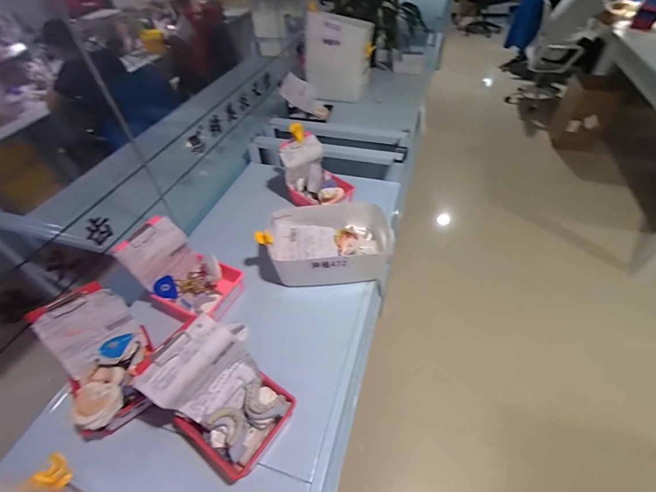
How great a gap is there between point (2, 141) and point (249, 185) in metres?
1.892

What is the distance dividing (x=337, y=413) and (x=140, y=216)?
0.718m

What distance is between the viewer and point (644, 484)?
1692mm

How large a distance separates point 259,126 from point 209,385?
1218 millimetres

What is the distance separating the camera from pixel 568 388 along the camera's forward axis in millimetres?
2202

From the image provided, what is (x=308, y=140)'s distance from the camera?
1044 mm

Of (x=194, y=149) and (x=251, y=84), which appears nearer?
(x=194, y=149)

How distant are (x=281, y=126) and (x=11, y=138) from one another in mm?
1819

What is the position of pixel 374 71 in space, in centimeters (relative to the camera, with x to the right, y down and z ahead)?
(26.7, -99.4, 182.4)

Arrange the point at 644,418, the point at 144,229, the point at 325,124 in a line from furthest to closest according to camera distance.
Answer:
1. the point at 644,418
2. the point at 325,124
3. the point at 144,229

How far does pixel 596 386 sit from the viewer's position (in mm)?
2088

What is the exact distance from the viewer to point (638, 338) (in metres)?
2.034

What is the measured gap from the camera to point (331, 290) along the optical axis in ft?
2.793

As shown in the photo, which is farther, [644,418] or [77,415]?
[644,418]

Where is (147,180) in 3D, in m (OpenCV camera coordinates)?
(-0.492, -0.180, 0.878)

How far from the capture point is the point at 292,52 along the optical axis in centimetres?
164.1

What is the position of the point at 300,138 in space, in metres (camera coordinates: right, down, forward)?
(-0.086, -0.343, 1.023)

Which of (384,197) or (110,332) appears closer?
(110,332)

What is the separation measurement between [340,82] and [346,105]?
0.152 meters

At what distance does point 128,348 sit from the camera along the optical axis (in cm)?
66.8

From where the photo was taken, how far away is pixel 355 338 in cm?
76.2

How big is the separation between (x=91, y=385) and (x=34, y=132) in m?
2.322

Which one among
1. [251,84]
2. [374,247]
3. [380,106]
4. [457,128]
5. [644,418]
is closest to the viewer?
[374,247]
